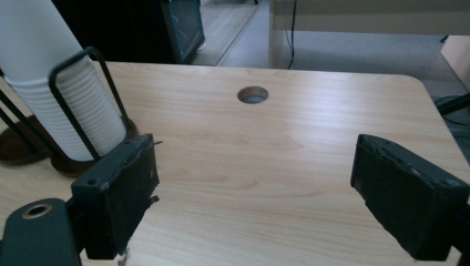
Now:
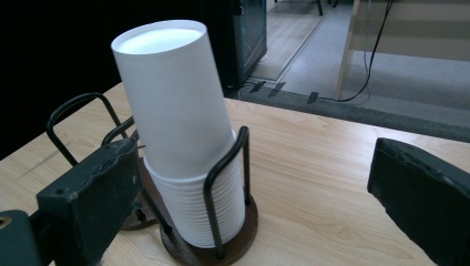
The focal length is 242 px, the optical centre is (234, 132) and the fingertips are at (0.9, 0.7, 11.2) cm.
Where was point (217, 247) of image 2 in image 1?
[94, 158]
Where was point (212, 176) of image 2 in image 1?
[53, 73]
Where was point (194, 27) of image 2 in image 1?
out of view
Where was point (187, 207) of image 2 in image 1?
[51, 113]
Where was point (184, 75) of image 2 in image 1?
out of view
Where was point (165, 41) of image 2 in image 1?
out of view
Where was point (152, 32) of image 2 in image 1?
out of view
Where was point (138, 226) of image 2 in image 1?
[31, 160]
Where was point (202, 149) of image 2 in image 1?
[42, 52]
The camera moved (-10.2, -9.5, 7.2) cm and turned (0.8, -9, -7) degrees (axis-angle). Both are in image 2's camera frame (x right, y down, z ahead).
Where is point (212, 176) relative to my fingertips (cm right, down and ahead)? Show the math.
In image 1: (53, 73)
Lens distortion: small
Without the rotation = (53, 73) rotated by (-0.8, 9, 7) degrees = (114, 65)
Shift in y = 65 − 176 = -111 px
Pixels from centre = 65 − 132 = -67 px
Depth = (focal length × move down − pixels from centre × move ahead) ÷ shift = (242 × (-9.5) − (-67) × 7.2) ÷ (-111) = (-2299 − (-482.4)) ÷ (-111) = -1816.6 ÷ (-111) = 16.4 cm
Right of the camera = (x − centre x) × depth ÷ focal length = (212 − 234) × 16.4 ÷ 242 = -1.5 cm
Down from the camera = (y − centre y) × depth ÷ focal length = (176 − 132) × 16.4 ÷ 242 = 3.0 cm
From the fingertips = (right, down, depth) − fingertips = (-1.5, 3.0, 16.4) − (0.9, 0.7, 11.2) = (-2.4, 2.3, 5.2) cm
Between the fingers? no
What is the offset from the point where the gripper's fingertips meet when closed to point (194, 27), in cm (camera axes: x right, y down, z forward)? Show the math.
In image 1: out of view, so can't triangulate
Depth by eye ≈ 14.9 cm
Right of the camera = (x − centre x) × depth ÷ focal length = (194 − 234) × 14.9 ÷ 242 = -2.5 cm
Down from the camera = (y − centre y) × depth ÷ focal length = (27 − 132) × 14.9 ÷ 242 = -6.5 cm
From the fingertips = (right, down, depth) − fingertips = (-2.5, -6.5, 14.9) − (0.9, 0.7, 11.2) = (-3.4, -7.2, 3.7) cm
Between the fingers? no
